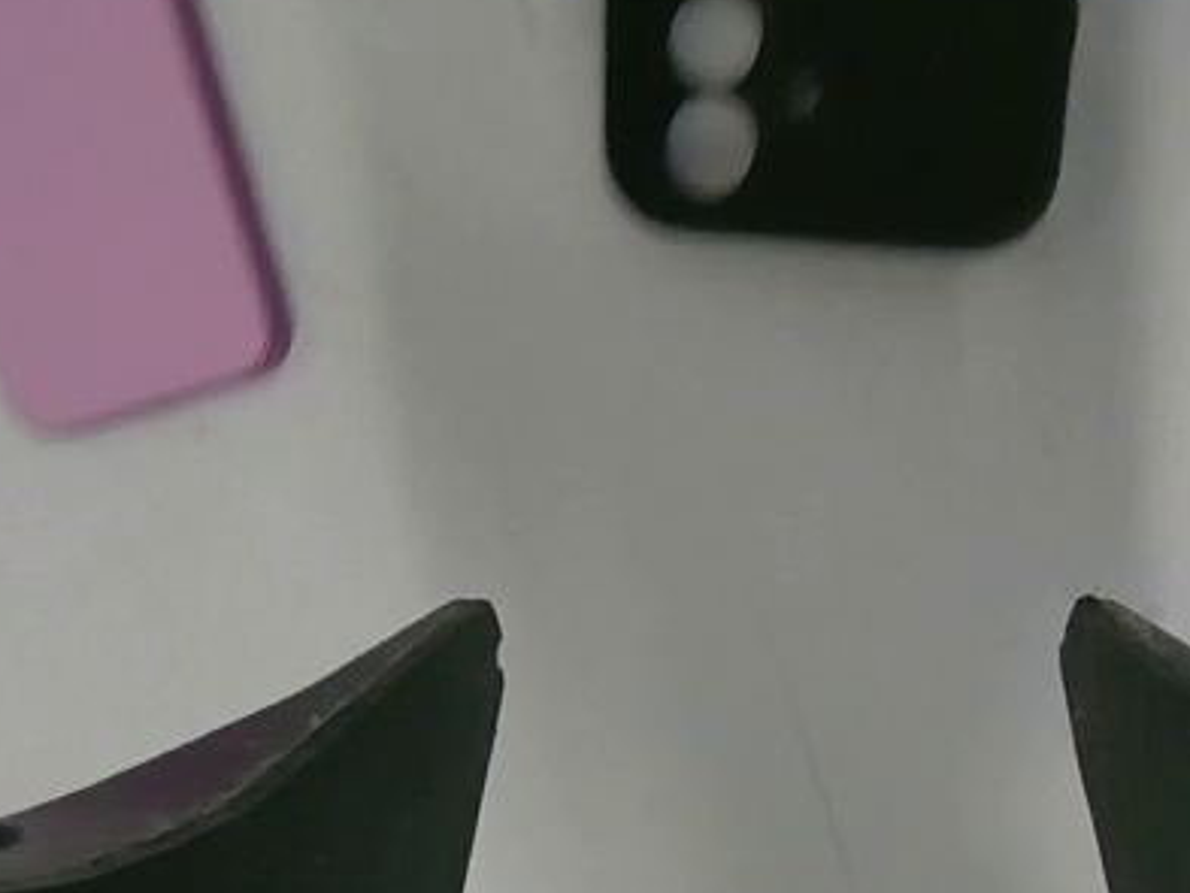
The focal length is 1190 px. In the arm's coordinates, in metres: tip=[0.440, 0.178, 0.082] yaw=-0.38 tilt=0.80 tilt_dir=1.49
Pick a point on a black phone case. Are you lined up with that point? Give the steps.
Black phone case: at (852, 7)
Spot straight below the gripper: (882, 516)
Error right in the image ≈ -0.005 m
Error up in the image ≈ 0.087 m
Image right, in the arm's axes = (cos(yaw), sin(yaw)) = (cos(-0.38), sin(-0.38)) = (0.929, -0.371)
Image up, in the arm's axes = (-sin(yaw), cos(yaw)) = (0.371, 0.929)
Move = error right * image right + error up * image up = -0.005 * (0.929, -0.371) + 0.087 * (0.371, 0.929) = (0.028, 0.083) m
Goal = tip + move = (0.440, 0.178) + (0.028, 0.083) = (0.468, 0.261) m
Length of the move = sqrt(0.028^2 + 0.083^2) = 0.088 m
Lined up (within 0.02 m)? 0.088 >= 0.02, so no
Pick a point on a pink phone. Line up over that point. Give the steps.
Pink phone: at (65, 98)
Spot straight below the gripper: (882, 516)
Error right in the image ≈ -0.175 m
Error up in the image ≈ 0.081 m
Image right, in the arm's axes = (cos(yaw), sin(yaw)) = (cos(-0.38), sin(-0.38)) = (0.929, -0.371)
Image up, in the arm's axes = (-sin(yaw), cos(yaw)) = (0.371, 0.929)
Move = error right * image right + error up * image up = -0.175 * (0.929, -0.371) + 0.081 * (0.371, 0.929) = (-0.133, 0.140) m
Goal = tip + move = (0.440, 0.178) + (-0.133, 0.140) = (0.307, 0.318) m
Length of the move = sqrt((-0.133)^2 + 0.140^2) = 0.193 m
Lined up already (within 0.02 m)? 0.193 >= 0.02, so no
